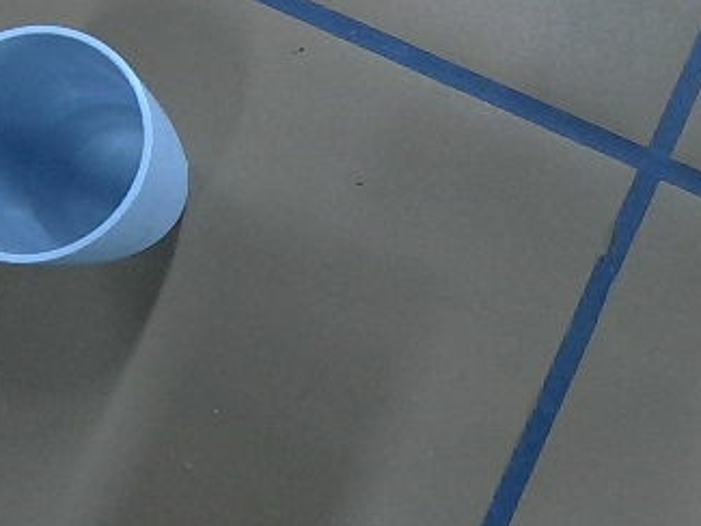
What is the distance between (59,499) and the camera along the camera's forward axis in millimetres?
422

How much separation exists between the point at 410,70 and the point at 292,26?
0.056 m

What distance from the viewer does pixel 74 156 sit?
1.392ft

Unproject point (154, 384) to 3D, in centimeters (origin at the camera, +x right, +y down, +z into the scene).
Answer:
(-8.1, 5.0, 42.3)

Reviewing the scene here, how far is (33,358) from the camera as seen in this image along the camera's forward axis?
427mm

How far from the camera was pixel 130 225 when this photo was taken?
34.2 centimetres

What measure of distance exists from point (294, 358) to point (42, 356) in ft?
0.348

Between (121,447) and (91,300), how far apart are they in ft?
0.203

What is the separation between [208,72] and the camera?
0.432m

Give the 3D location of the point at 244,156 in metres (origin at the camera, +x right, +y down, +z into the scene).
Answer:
(-0.045, -0.046, 0.428)

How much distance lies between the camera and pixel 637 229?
16.27 inches

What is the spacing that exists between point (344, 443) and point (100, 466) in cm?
10.1

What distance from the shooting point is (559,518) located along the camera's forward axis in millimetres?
407

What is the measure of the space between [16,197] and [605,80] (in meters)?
0.247

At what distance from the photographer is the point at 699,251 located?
1.348ft

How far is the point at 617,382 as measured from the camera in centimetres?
40.9

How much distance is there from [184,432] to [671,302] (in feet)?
0.682

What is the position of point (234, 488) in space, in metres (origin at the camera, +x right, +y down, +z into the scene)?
(-0.047, 0.091, 0.417)
